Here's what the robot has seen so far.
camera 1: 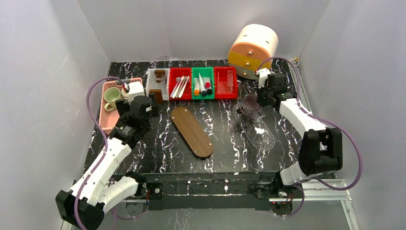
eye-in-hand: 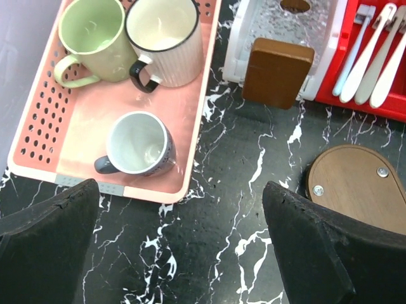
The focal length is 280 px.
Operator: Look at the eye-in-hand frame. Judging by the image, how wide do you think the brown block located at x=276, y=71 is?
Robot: Around 58 millimetres.
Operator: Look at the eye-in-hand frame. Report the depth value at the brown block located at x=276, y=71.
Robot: Around 278 millimetres.
